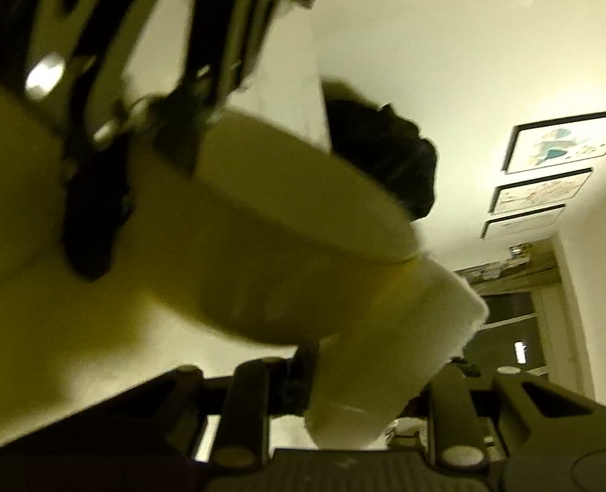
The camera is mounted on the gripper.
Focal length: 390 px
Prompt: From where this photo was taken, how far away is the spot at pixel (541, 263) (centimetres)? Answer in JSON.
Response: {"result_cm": 388.4}

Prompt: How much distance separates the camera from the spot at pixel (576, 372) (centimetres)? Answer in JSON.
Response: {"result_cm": 360.7}

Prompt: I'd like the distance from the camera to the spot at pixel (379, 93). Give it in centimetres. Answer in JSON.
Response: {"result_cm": 133.3}

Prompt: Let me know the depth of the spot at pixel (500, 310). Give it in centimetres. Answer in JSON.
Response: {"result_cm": 418.8}

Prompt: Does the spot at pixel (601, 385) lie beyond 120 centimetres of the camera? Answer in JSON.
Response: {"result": true}

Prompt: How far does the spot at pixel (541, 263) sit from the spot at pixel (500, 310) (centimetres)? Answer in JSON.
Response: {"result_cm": 75.5}

